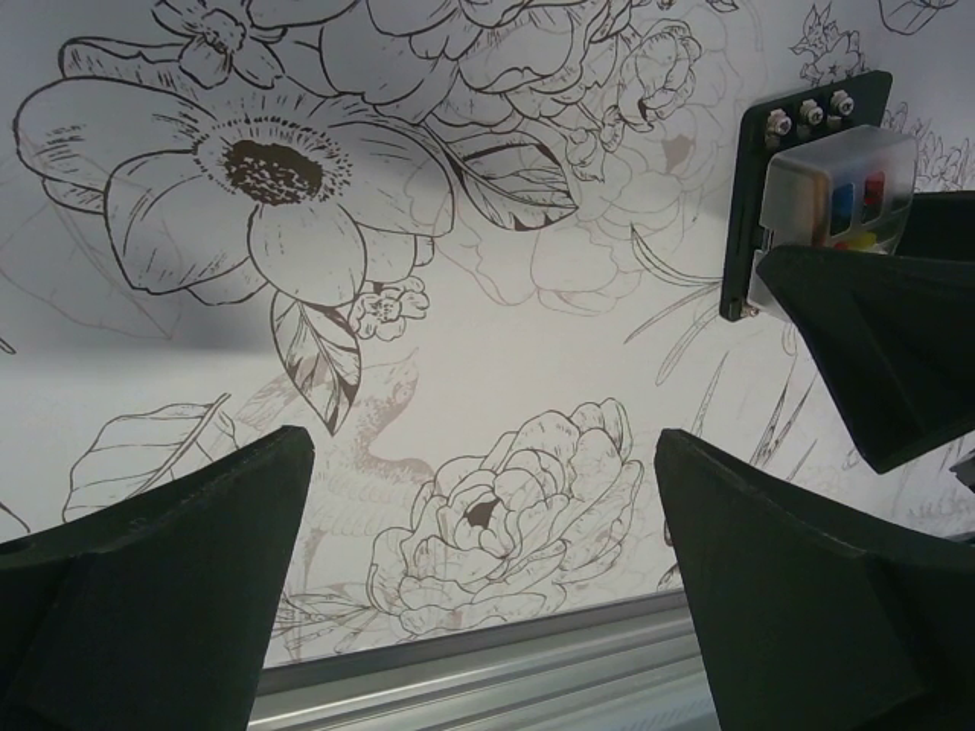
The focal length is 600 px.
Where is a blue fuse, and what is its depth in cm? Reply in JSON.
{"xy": [841, 212], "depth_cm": 20.4}
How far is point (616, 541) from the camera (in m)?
0.304
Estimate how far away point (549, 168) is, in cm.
18.1
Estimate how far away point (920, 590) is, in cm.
6.0
